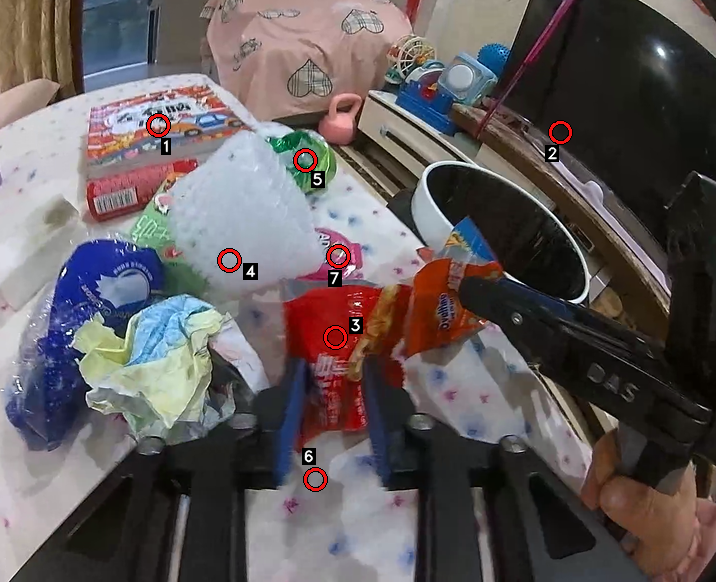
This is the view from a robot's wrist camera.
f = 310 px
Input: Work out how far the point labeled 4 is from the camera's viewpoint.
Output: approximately 13 centimetres
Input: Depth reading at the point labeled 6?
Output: approximately 12 centimetres
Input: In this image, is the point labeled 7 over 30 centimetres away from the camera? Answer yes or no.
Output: no
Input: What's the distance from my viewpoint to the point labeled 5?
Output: approximately 24 centimetres
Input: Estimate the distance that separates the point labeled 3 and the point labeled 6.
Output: approximately 7 centimetres
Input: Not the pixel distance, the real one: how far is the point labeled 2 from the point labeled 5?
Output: approximately 104 centimetres
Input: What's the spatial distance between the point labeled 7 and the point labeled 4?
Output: approximately 8 centimetres
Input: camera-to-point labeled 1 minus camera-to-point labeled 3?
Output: approximately 12 centimetres
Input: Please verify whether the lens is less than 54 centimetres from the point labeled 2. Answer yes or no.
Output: no
